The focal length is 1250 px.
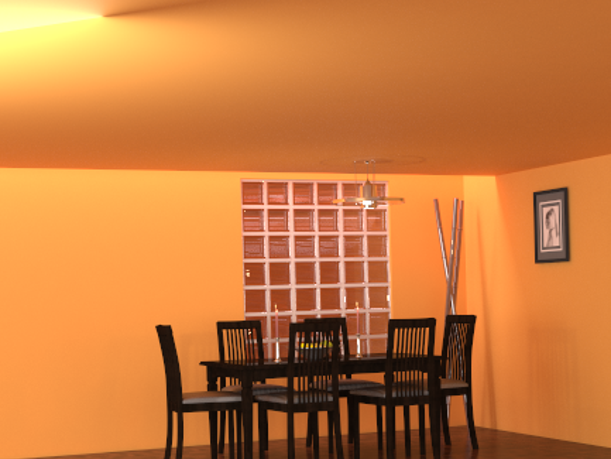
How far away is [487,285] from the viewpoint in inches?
336

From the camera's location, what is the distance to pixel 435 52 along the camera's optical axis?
4130mm

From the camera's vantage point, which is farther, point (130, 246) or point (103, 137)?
point (130, 246)

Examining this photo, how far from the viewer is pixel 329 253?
8.43m

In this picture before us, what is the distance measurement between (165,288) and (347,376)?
1282 mm

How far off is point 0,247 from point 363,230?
2.43 m

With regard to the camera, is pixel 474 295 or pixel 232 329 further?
pixel 474 295

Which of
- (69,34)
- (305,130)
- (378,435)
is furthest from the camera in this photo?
(378,435)

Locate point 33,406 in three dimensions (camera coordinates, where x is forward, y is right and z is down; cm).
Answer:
(758, -166, 107)

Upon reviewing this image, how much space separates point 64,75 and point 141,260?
3616 millimetres

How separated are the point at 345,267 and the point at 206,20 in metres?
4.99

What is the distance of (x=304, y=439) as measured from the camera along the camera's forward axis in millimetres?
8118

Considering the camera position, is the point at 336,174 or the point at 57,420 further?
the point at 336,174

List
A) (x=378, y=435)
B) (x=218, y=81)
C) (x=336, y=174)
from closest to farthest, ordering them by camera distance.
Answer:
1. (x=218, y=81)
2. (x=378, y=435)
3. (x=336, y=174)

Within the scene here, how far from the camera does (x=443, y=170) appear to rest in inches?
314

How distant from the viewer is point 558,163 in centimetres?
772

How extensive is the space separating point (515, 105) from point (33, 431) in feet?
12.6

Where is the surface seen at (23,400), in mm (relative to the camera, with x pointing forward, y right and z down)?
(7560, -1712, 1036)

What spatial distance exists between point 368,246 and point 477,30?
481 cm

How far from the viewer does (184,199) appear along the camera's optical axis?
804cm

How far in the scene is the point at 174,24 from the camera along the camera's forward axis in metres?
3.62

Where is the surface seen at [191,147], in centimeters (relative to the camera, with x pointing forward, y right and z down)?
(648, -59, -42)

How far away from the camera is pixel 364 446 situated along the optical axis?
764 centimetres
